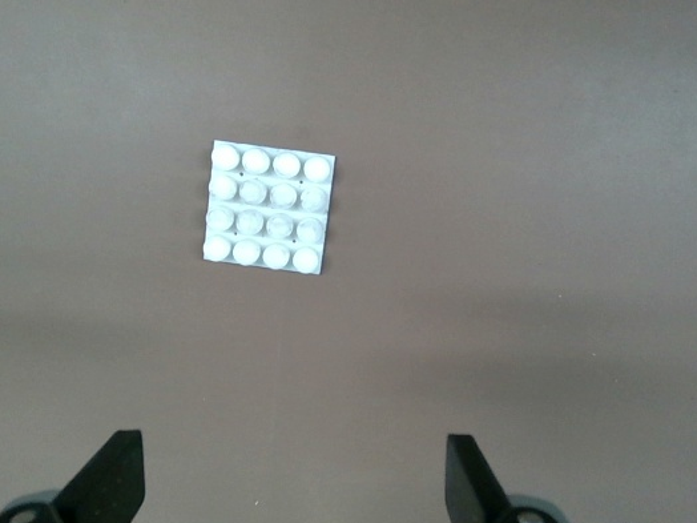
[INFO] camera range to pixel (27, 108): 531 millimeters.
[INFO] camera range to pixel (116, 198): 549 millimeters.
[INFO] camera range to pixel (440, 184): 550 millimeters.
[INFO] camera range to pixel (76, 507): 112 millimeters.
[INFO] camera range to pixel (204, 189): 549 millimeters.
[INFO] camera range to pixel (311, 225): 552 millimeters.
